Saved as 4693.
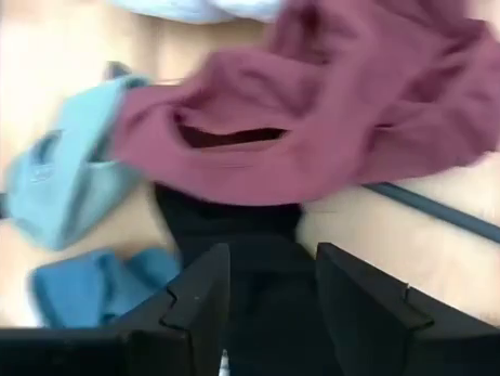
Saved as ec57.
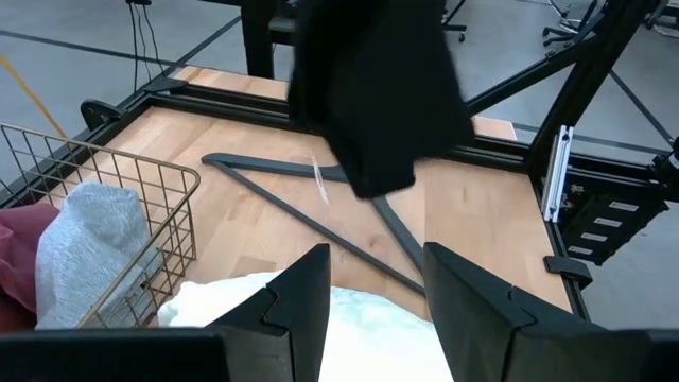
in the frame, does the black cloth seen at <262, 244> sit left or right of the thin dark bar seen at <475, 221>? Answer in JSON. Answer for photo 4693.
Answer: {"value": "left"}
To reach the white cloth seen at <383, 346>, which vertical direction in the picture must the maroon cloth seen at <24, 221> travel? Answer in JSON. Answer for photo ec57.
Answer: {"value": "down"}
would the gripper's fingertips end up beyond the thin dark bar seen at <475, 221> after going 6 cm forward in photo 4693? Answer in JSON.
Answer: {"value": false}
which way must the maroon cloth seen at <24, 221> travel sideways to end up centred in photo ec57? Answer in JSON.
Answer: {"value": "right"}
